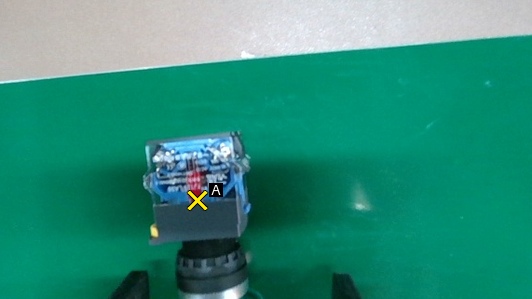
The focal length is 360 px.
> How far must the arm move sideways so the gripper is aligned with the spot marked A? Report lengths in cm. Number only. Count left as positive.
+1.4
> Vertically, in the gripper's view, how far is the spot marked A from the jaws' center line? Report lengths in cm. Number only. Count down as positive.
-4.7
